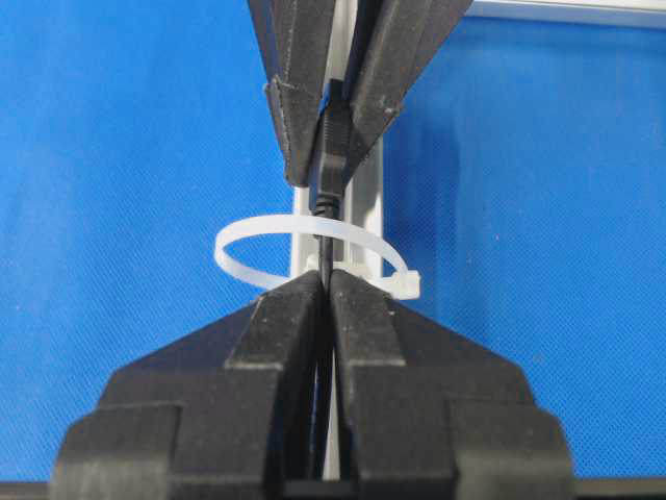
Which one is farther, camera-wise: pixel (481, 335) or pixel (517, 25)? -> pixel (517, 25)
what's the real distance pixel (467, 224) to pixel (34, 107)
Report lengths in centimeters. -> 17.0cm
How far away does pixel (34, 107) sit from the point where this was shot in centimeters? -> 26.0cm
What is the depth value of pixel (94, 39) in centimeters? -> 27.3cm
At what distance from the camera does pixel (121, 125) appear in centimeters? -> 25.7cm
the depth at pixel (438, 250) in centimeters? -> 23.7cm
